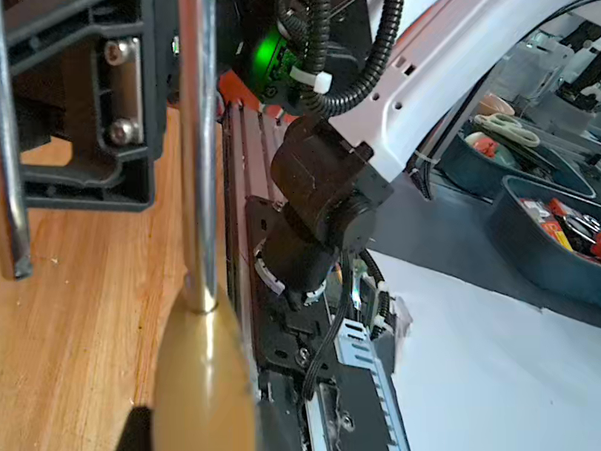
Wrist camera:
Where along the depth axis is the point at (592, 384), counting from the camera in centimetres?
~60.6 centimetres.

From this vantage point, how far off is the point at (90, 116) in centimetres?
~12.6 centimetres.

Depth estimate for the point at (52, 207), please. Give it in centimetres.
~12.1 centimetres.

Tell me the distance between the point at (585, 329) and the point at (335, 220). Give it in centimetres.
~43.1 centimetres.

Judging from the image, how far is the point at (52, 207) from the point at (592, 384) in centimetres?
~61.5 centimetres.

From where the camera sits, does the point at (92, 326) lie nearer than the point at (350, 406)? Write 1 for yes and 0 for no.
1

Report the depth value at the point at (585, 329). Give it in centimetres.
~68.5 centimetres.

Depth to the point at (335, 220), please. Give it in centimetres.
~39.2 centimetres.

